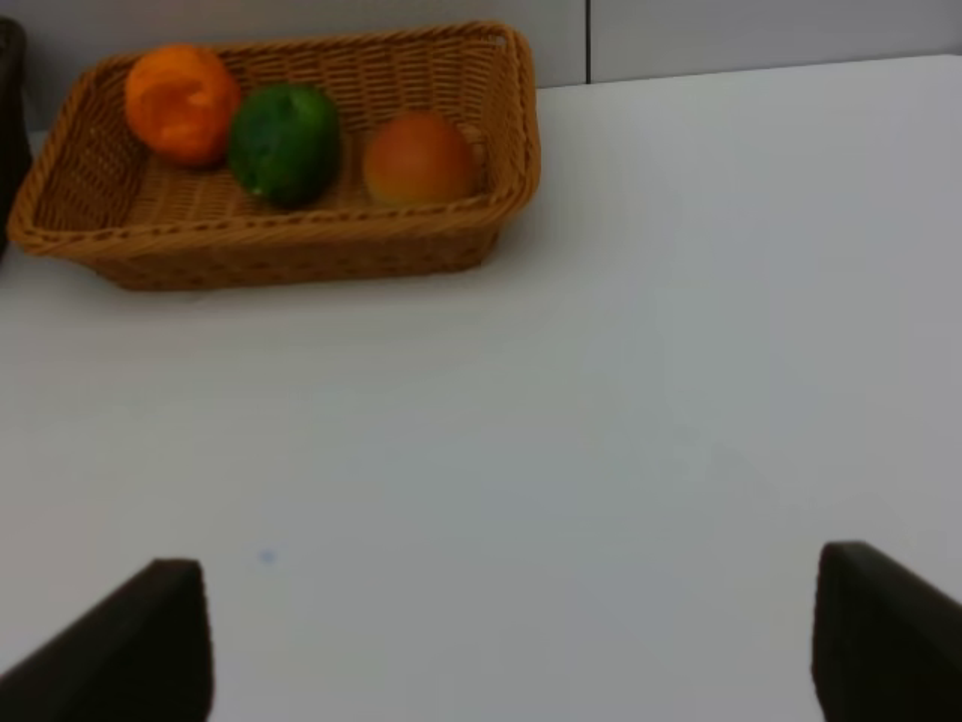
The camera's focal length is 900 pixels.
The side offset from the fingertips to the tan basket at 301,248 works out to 10.0 cm left.
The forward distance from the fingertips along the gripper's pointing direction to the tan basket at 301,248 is 38.5 cm.
